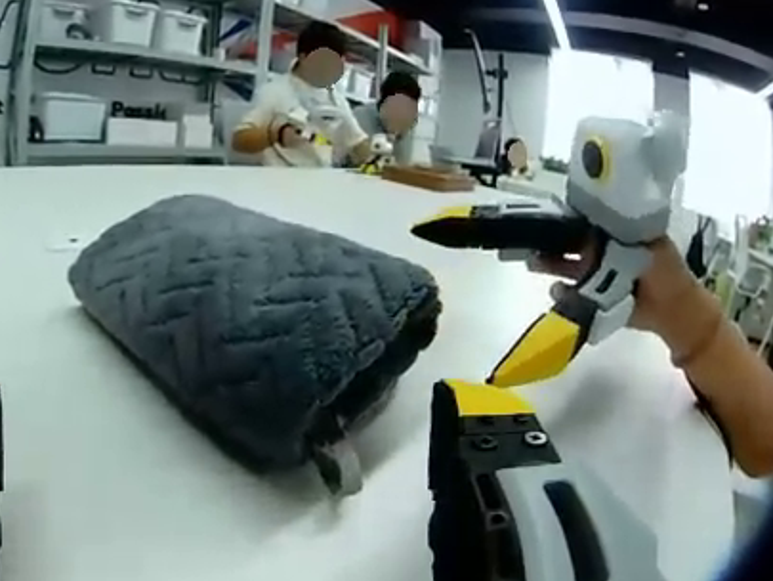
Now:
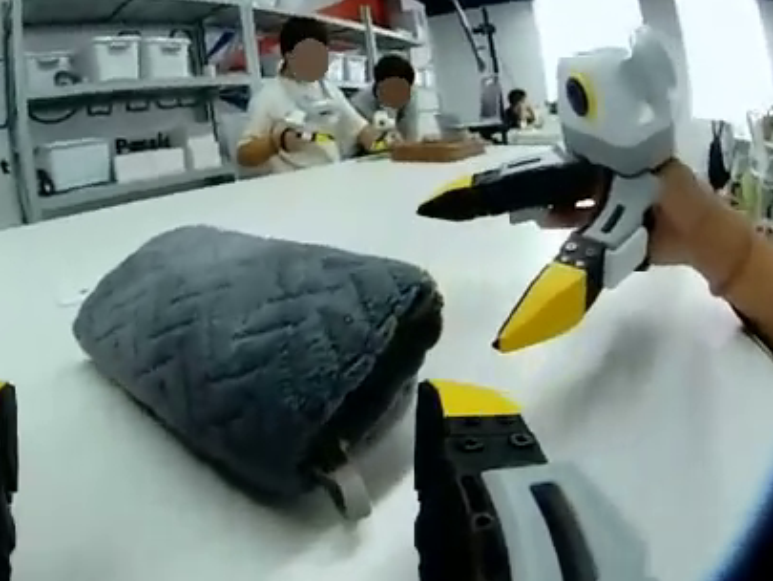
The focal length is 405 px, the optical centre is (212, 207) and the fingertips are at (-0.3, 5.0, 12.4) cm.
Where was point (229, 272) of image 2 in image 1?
[248, 243]
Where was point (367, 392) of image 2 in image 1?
[369, 376]
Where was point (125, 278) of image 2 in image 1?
[131, 232]
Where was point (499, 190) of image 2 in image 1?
[495, 226]
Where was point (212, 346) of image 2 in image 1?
[233, 309]
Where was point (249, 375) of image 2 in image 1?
[269, 341]
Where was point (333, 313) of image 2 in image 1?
[353, 297]
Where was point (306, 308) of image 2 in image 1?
[326, 288]
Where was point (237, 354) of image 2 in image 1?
[258, 320]
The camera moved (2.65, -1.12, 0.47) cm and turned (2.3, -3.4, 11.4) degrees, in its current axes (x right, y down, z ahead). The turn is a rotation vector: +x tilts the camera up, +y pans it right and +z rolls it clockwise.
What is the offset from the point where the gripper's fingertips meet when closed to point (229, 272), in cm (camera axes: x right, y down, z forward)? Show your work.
Same point in image 1: (248, 243)
Lens distortion: small
Without the rotation = (248, 243) rotated by (-2.3, 3.4, -11.4) degrees = (281, 249)
Disparity in x = 281 - 229 = 52 px
Pixels from centre = 281 - 212 = 69 px
Depth = (focal length · move right - pixels from centre · move ahead) / disparity = (405 · 2.65 - 69 · 0.47) / 52 = (1073.25 - 32.43) / 52 = 1040.82 / 52 = 20.0 cm
Right of the camera = (x - centre x) · depth / focal length = (229 - 212) · 20.0 / 405 = 0.8 cm
Down from the camera = (y - centre y) · depth / focal length = (272 - 207) · 20.0 / 405 = 3.2 cm
Offset = (right, down, depth) - fingertips = (0.8, 3.2, 20.0) - (-0.3, 5.0, 12.4) = (1.1, -1.8, 7.6) cm
Between the fingers? no
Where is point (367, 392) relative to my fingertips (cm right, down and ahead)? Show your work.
Same point in image 1: (369, 376)
Lens distortion: large, but it has little effect on this depth
Without the rotation = (369, 376) rotated by (-2.3, 3.4, -11.4) degrees = (434, 362)
Disparity in x = 434 - 367 = 67 px
Pixels from centre = 434 - 212 = 222 px
Depth = (focal length · move right - pixels from centre · move ahead) / disparity = (405 · 2.65 - 222 · 0.47) / 67 = (1073.25 - 104.34) / 67 = 968.91 / 67 = 14.5 cm
Right of the camera ≈ 6.3 cm
Down from the camera ≈ 7.6 cm
Offset = (right, down, depth) - fingertips = (6.3, 7.6, 14.5) - (-0.3, 5.0, 12.4) = (6.6, 2.6, 2.1) cm
Between the fingers? no
